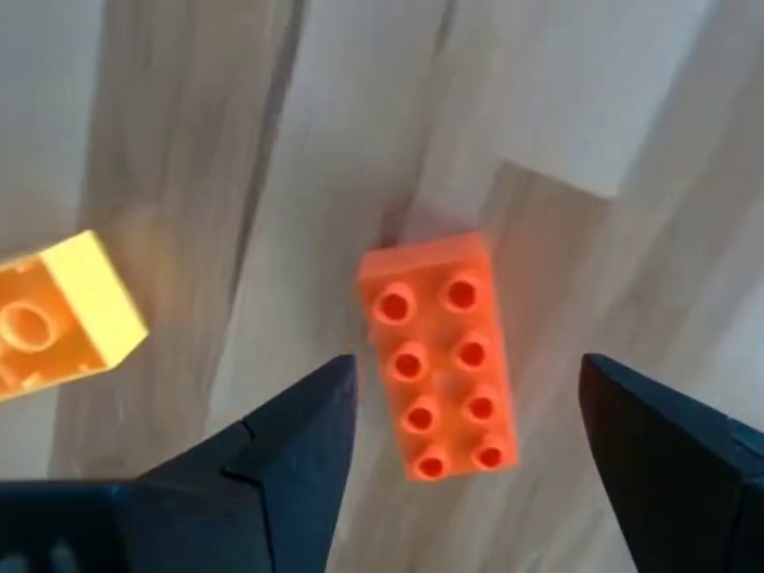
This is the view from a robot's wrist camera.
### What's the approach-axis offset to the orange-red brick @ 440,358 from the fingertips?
0.011 metres

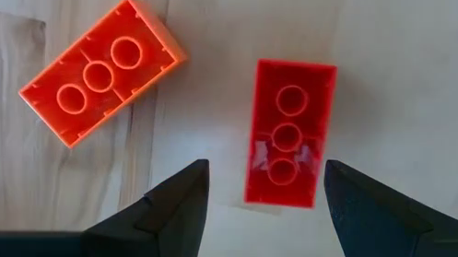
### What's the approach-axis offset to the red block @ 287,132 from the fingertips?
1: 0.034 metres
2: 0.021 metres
2

